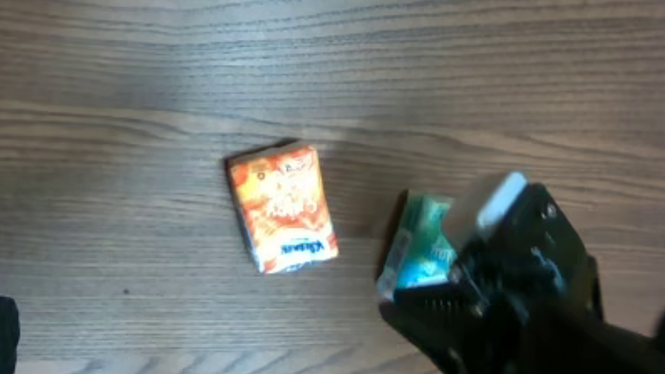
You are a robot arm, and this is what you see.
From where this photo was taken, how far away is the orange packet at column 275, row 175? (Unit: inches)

about 13 in

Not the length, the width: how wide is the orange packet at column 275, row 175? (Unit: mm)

about 51 mm

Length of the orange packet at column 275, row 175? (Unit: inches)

about 3 in

